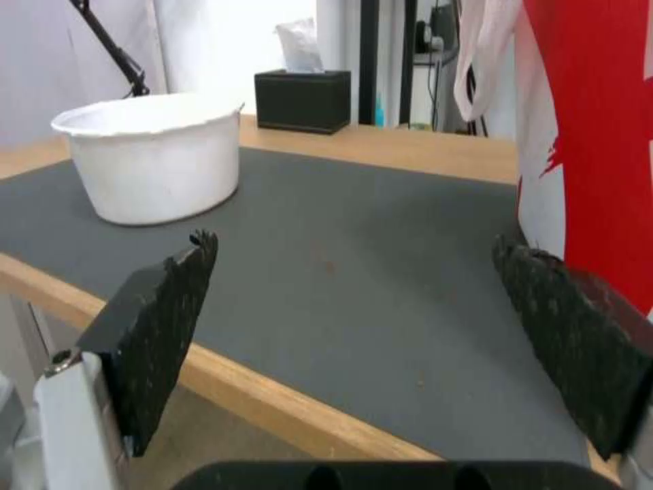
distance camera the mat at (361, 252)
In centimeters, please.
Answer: 37.1 cm
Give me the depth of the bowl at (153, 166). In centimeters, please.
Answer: 37.3 cm
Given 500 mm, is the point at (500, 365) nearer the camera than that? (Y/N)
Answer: Y
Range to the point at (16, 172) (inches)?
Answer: 23.4 in
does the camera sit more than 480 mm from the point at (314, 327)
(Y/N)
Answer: N
